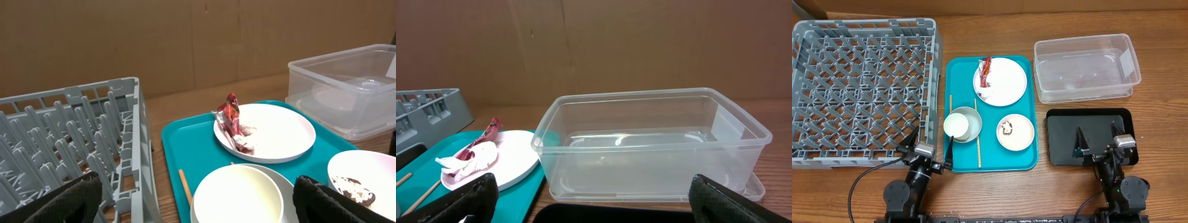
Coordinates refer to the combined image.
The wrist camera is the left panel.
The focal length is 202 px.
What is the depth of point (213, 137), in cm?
40.7
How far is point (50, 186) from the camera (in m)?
0.24
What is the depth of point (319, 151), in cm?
34.7
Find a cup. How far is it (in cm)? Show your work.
Location: (238, 195)
Edge pixels: (195, 193), (281, 193)
Span in the image = 281 - 195 = 86 px
Physical span ~ 7.7 cm
Depth = focal length * physical span / span in the image = 202 * 7.7 / 86 = 18.1 cm
